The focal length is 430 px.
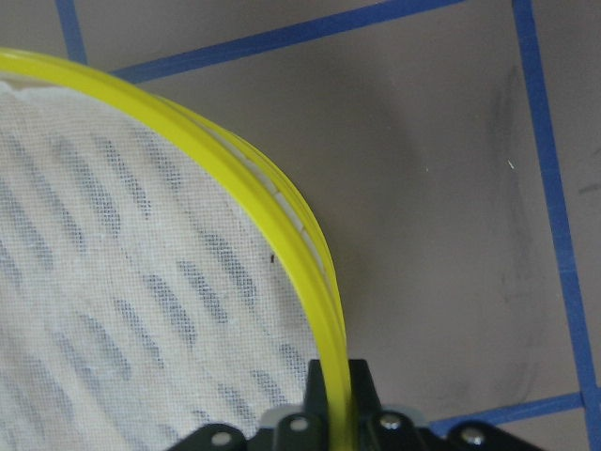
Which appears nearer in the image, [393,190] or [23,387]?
[23,387]

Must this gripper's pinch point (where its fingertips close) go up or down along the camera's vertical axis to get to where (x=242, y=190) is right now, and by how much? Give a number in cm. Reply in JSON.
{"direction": "up", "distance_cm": 6.9}

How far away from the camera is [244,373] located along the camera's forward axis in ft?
0.602

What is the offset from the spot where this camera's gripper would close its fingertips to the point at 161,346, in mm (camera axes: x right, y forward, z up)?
(-74, 30, 6)

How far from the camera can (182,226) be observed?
180 millimetres

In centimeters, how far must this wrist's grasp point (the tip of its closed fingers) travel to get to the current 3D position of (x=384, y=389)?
10.8

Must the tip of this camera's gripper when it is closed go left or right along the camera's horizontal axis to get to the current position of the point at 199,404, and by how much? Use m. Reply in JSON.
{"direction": "left", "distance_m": 0.057}

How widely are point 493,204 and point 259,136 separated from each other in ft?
0.443

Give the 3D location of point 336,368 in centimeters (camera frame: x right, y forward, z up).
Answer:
(0.9, 12.6, -4.2)

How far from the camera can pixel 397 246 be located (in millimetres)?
245

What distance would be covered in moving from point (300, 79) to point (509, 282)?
163 mm

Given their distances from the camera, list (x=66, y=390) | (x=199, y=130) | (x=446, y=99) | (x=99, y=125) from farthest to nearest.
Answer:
(x=446, y=99)
(x=66, y=390)
(x=99, y=125)
(x=199, y=130)

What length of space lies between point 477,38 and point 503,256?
0.119 meters

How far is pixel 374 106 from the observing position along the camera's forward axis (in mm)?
237

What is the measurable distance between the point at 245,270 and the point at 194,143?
0.074 m

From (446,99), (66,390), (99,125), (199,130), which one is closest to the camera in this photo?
(199,130)

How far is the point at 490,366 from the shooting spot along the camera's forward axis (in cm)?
25.1

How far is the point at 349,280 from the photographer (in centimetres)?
24.8

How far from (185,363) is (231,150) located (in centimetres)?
10.8

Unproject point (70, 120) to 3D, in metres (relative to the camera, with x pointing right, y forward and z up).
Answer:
(-0.094, 0.173, 0.041)

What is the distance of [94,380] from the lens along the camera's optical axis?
0.632 ft

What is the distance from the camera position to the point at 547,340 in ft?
0.814

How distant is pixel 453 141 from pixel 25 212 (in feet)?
0.690

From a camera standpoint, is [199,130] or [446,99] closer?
[199,130]

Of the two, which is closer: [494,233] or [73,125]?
[73,125]

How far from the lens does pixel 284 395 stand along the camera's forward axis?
0.595ft

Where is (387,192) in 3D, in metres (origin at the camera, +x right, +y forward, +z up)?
(0.045, 0.242, 0.017)
